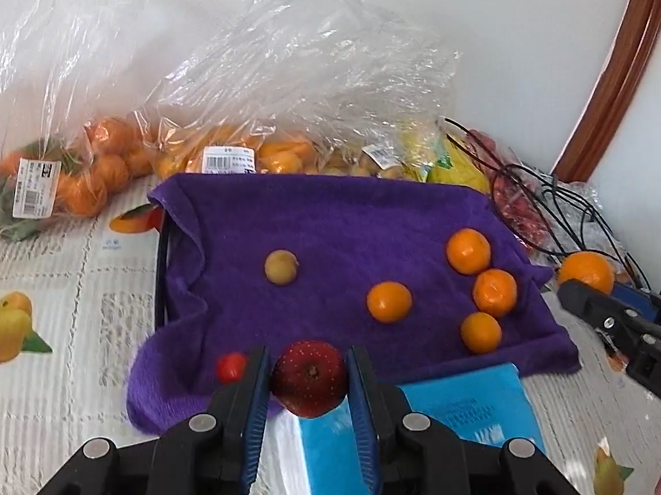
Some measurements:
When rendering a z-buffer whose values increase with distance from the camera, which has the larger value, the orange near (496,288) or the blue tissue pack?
The orange.
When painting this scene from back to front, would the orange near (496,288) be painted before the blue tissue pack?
Yes.
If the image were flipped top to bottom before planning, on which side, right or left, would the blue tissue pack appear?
Right.
